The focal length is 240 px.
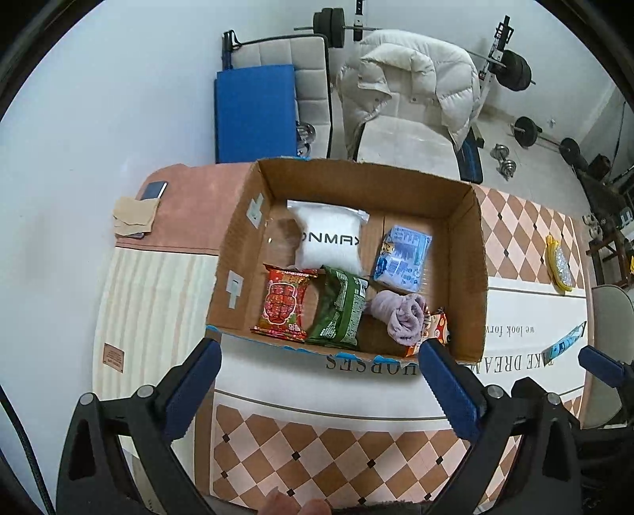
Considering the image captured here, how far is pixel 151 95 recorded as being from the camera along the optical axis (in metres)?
0.407

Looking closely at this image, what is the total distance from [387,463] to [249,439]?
22.7 centimetres

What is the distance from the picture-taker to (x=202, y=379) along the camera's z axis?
9.0 cm

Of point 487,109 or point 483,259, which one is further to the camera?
point 487,109

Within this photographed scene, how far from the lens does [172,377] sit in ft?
0.249

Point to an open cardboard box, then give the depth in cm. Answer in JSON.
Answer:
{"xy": [465, 254], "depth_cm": 31.5}

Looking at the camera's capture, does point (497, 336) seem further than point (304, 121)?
No

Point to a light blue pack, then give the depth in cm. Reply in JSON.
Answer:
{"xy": [404, 258], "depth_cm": 35.1}

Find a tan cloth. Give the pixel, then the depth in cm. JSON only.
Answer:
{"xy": [132, 216], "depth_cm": 44.7}

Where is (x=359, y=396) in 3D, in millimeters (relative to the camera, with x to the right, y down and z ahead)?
(61, 193, 326)

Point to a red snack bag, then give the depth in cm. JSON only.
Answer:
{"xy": [283, 302], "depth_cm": 33.2}

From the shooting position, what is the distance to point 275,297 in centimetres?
33.7

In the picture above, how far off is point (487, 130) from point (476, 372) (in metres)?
2.123

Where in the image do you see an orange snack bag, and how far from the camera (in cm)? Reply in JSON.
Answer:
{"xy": [433, 330], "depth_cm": 28.7}

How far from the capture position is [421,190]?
0.338 metres

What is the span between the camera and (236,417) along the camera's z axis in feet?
1.064

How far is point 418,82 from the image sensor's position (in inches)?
27.94

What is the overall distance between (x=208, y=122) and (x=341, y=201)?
0.680 m

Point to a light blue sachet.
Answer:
(565, 344)

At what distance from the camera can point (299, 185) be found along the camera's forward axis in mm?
383

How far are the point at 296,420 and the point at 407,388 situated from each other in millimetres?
177

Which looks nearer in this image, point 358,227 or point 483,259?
point 483,259

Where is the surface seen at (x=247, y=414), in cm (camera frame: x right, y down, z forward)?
(-11.4, 23.2, 32.6)
